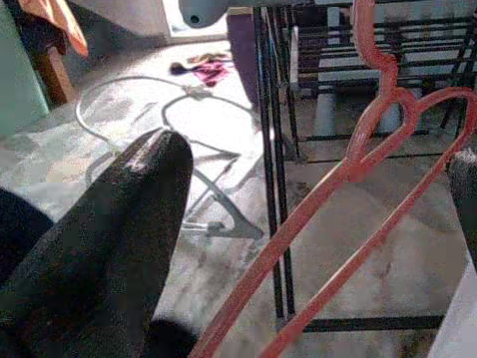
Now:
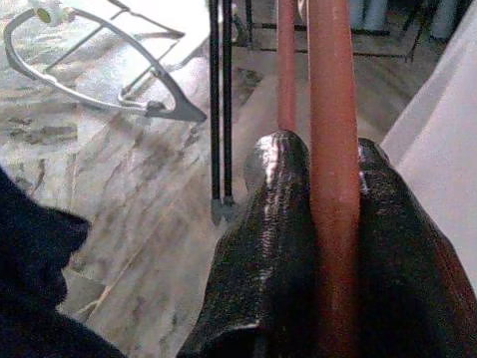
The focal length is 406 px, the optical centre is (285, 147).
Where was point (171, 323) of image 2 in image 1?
out of view
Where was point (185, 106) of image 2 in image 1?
[243, 224]
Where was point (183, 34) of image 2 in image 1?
[236, 155]
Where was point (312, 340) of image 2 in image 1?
out of view
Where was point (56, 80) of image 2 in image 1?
hidden
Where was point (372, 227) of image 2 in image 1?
on the gripper
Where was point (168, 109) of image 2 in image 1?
[227, 228]
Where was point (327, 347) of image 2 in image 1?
out of view
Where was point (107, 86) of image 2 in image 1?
hidden
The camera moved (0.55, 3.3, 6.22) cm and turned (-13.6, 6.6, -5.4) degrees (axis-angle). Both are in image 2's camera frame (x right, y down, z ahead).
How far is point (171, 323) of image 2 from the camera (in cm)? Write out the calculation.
Match in image 1: out of view, so can't triangulate
Estimated depth ≈ 72.3 cm
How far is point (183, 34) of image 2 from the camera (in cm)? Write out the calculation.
Match in image 1: (236, 155)
Lens distortion: small
Without the rotation = (236, 155) rotated by (13.6, -6.6, 5.4) degrees = (190, 49)
Shift in y = 49 - 34 = 15 px
Pixels from centre = 49 - 147 = -98 px
Depth = (focal length * move down - pixels from centre * move ahead) / shift = (406 * 3.3 - (-98) * 6.22) / 15 = (1339.8 - (-609.56)) / 15 = 1949.36 / 15 = 130.0 cm
